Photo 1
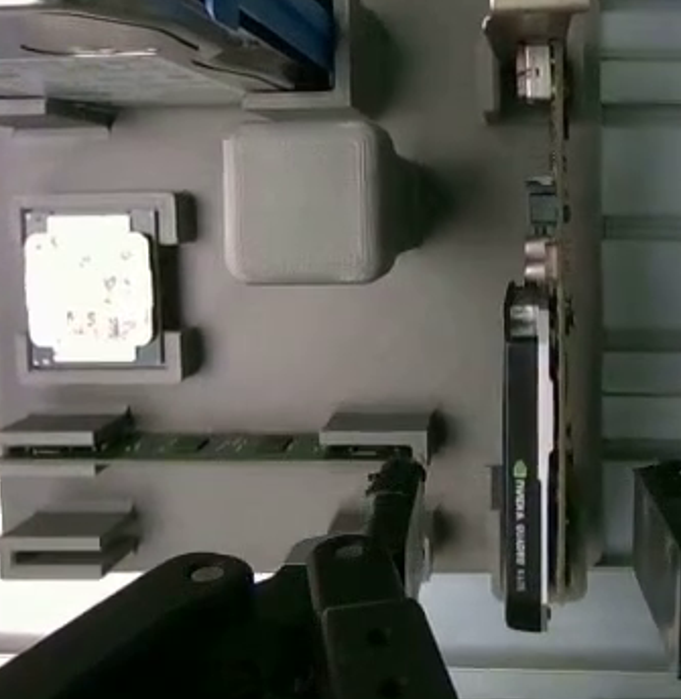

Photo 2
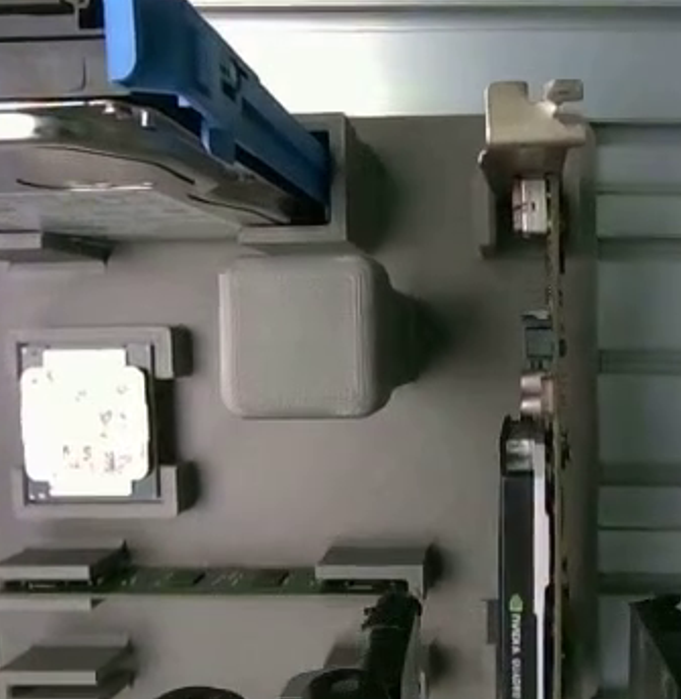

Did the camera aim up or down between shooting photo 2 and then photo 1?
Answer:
down
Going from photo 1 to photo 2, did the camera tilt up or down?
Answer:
up
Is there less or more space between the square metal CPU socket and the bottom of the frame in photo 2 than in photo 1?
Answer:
less
